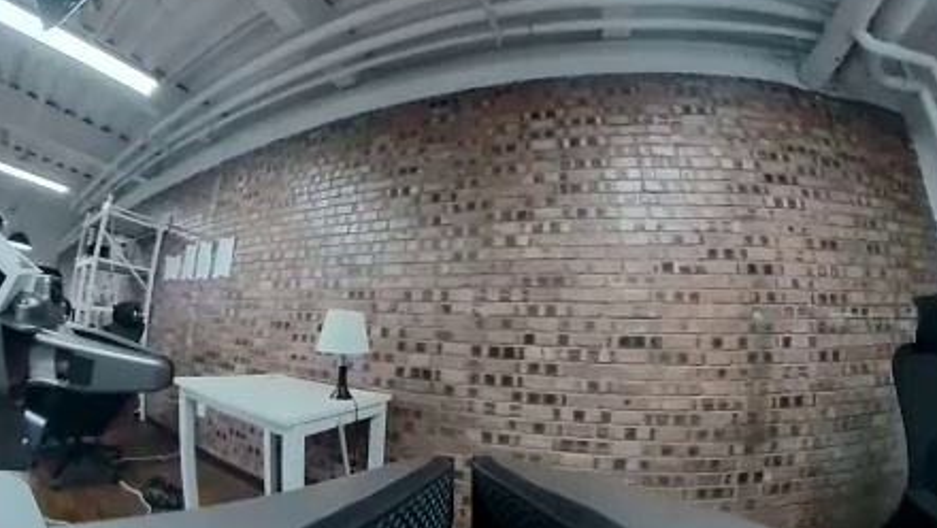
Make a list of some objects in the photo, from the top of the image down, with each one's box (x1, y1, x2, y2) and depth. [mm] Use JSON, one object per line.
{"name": "white paper sheet", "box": [213, 236, 234, 279], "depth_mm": 2058}
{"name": "white table lamp", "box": [315, 309, 368, 400], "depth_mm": 1241}
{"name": "white table", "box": [175, 375, 390, 509], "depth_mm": 1004}

